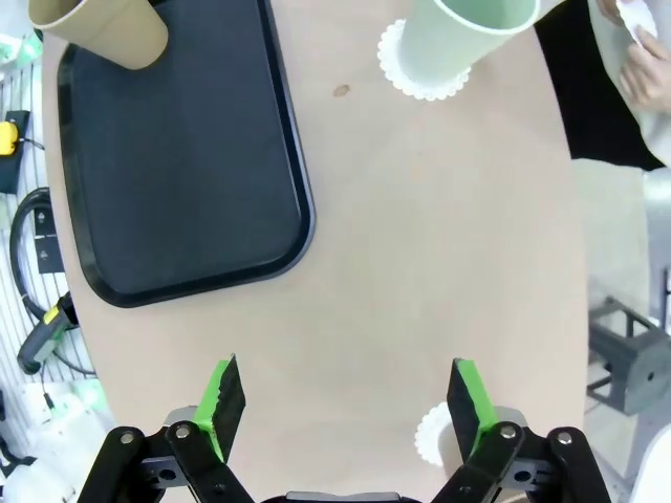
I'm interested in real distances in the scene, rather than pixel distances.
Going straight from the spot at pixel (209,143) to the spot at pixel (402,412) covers thirty-five centimetres.
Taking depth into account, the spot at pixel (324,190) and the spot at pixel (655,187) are one hundred seventy-two centimetres apart.
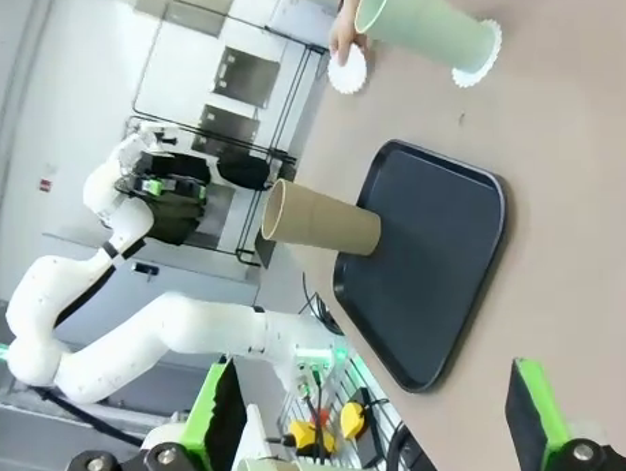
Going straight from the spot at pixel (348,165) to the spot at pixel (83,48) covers three hundred eighty-three centimetres.
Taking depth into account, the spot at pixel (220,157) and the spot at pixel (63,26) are one hundred eighty-seven centimetres apart.
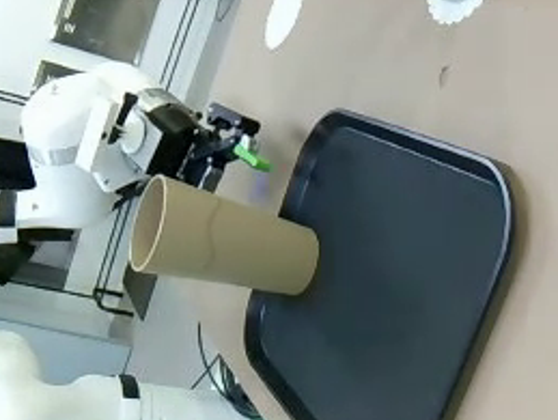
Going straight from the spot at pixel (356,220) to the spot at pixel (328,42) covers twenty-four centimetres.
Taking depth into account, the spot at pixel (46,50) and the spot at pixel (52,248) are one hundred fifteen centimetres apart.
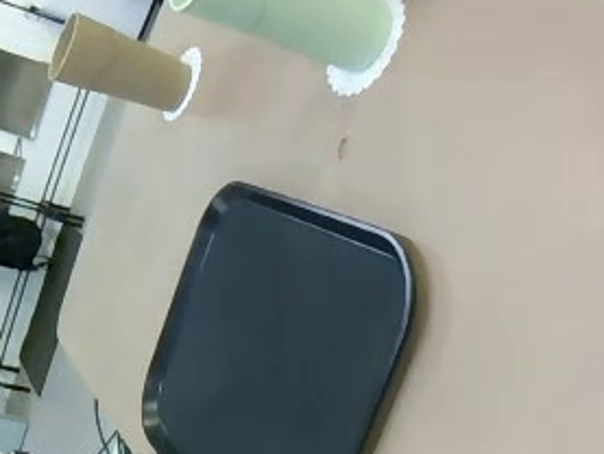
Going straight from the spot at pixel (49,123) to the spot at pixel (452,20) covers four hundred centimetres.
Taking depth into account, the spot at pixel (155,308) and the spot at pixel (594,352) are fifty-five centimetres apart.
